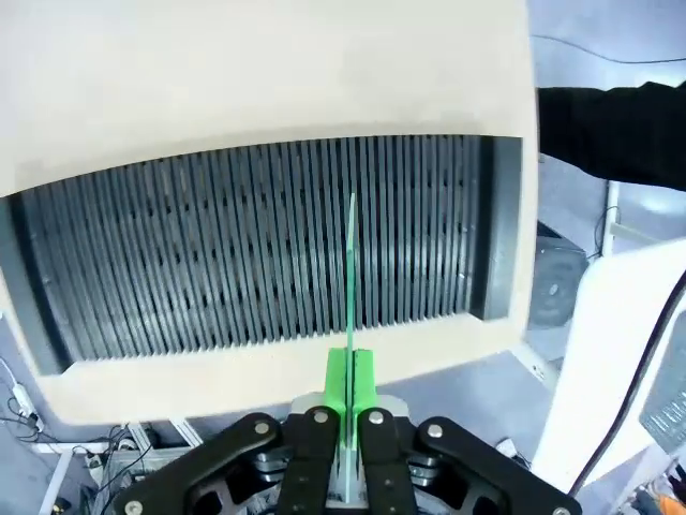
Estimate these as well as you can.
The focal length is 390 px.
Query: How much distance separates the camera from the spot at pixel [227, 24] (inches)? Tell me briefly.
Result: Somewhere near 10.4 in.
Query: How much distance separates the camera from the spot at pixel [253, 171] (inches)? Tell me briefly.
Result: Somewhere near 11.6 in.
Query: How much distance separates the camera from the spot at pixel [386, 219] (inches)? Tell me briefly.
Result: Somewhere near 13.0 in.
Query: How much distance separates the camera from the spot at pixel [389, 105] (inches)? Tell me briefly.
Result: Somewhere near 12.4 in.
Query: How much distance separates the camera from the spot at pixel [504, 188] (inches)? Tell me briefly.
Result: Somewhere near 12.3 in.
